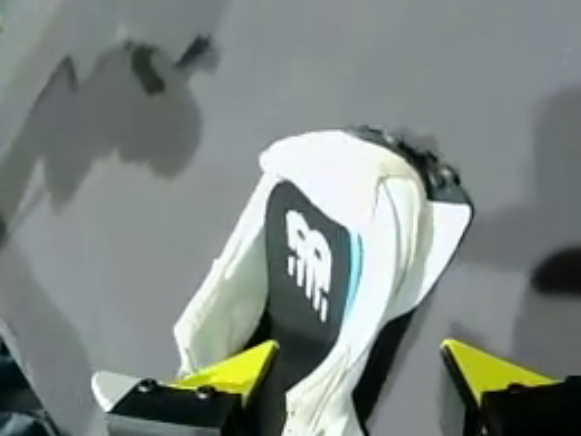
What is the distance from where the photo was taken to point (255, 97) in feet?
1.17

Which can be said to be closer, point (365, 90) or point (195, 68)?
point (365, 90)

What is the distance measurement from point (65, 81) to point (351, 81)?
40.4cm

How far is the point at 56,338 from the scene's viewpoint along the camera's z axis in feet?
1.64

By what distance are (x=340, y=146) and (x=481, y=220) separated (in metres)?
0.11

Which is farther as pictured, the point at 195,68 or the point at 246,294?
the point at 195,68

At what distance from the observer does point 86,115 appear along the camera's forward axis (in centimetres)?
49.3

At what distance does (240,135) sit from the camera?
14.22 inches

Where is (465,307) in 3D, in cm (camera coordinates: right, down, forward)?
(10.0, 5.3, 25.9)

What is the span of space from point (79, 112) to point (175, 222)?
8.71 inches

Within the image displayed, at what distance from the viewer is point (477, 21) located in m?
0.26

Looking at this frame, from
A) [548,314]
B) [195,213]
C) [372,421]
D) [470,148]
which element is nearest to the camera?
[548,314]

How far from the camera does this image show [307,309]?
25.4 cm

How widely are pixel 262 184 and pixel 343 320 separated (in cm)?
7.8

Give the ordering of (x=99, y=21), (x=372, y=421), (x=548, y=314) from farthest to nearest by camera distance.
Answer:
(x=99, y=21), (x=372, y=421), (x=548, y=314)

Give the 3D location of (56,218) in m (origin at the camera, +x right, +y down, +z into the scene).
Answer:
(-0.276, 0.005, 0.511)

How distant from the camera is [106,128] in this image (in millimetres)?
467

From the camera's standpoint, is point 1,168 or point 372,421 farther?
point 1,168

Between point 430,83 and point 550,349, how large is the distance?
0.584 feet

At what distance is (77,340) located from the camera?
473mm

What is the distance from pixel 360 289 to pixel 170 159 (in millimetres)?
250

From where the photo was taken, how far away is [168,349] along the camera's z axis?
39.0 cm

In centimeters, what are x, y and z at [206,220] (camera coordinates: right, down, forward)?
(-6.7, 0.2, 37.3)
